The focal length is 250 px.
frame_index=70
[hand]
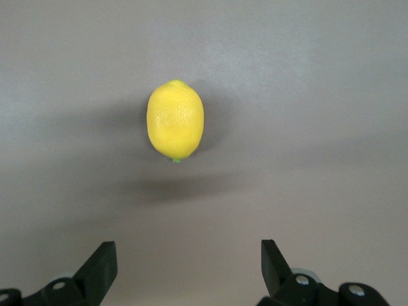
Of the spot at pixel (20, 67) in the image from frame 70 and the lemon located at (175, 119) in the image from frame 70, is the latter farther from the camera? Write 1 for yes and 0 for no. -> 0
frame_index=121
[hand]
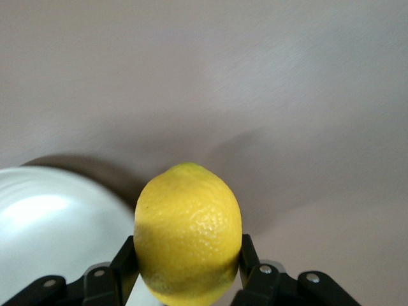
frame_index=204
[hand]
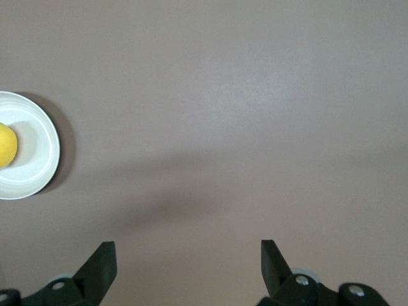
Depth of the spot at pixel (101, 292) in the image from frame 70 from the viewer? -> The depth is 12.8 cm.
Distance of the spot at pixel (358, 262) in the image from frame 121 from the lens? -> Estimated at 22.3 cm.
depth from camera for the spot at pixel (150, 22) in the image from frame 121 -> 19.3 cm.
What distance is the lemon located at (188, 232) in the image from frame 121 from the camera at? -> Its depth is about 12.0 cm.
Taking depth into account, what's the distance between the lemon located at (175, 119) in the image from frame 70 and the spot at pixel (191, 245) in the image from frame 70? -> ~19.9 cm
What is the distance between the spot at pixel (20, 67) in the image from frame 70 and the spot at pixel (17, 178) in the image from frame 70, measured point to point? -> Roughly 14.4 cm in a straight line.
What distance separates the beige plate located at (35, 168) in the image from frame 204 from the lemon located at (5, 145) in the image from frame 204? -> I'd say 6.3 cm.
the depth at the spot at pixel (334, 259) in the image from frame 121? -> The spot at pixel (334, 259) in the image from frame 121 sits about 22.3 cm away.
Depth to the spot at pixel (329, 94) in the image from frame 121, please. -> Close to 19.9 cm.
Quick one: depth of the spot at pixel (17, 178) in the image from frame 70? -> 32.7 cm, roughly.
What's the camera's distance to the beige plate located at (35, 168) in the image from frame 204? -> I'd estimate 47.0 cm.
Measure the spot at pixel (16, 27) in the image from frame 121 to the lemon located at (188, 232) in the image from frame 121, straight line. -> About 21.5 cm apart.
